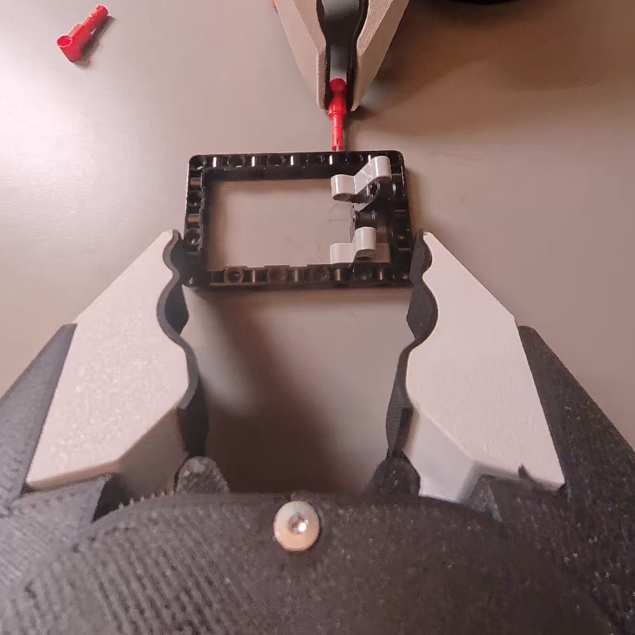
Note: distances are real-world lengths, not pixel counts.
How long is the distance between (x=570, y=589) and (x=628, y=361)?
0.426ft

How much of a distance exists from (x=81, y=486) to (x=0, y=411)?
0.079 feet

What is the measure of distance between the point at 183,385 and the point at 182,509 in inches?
0.99

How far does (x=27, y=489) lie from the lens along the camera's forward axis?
0.196ft

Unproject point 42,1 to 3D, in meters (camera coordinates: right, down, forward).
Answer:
(-0.139, -0.160, 0.164)

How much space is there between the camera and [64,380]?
7.5cm

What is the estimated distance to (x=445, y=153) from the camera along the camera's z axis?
6.25 inches

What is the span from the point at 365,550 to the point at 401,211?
0.124m

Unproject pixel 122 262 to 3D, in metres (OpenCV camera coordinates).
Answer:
(-0.079, -0.024, 0.148)

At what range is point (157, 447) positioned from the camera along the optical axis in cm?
6.8

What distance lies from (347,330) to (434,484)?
0.253 ft

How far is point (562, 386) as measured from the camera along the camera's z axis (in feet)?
0.261

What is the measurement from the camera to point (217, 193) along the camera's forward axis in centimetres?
15.3

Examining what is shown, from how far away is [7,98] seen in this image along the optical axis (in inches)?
6.14

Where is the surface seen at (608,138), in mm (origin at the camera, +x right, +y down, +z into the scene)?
(126, -80, 162)

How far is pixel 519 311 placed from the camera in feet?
0.493

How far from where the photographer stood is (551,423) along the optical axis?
0.073 m

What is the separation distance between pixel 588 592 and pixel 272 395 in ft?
0.335
